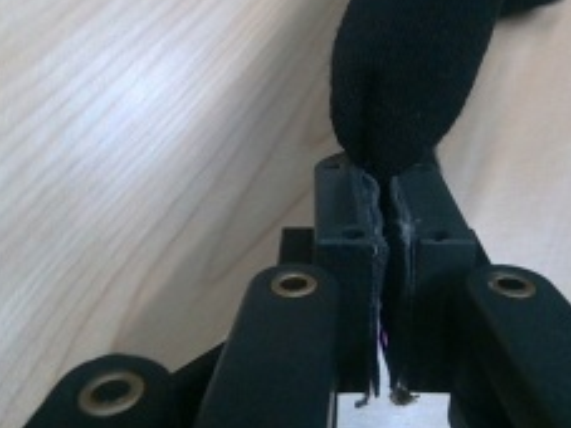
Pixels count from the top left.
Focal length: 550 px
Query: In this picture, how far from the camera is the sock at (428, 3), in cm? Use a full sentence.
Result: Measured from the camera, the sock at (428, 3) is 9.6cm away.
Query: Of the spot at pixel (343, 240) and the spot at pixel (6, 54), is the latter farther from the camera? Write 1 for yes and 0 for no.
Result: 1
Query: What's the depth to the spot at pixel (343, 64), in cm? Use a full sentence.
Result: The range from the camera to the spot at pixel (343, 64) is 9.9cm.
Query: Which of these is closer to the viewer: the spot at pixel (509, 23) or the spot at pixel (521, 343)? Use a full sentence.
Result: Of the spot at pixel (509, 23) and the spot at pixel (521, 343), the lower depth value goes to the spot at pixel (521, 343).
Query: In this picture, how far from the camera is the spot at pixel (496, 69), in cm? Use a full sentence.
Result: The spot at pixel (496, 69) is at a depth of 18.8cm.
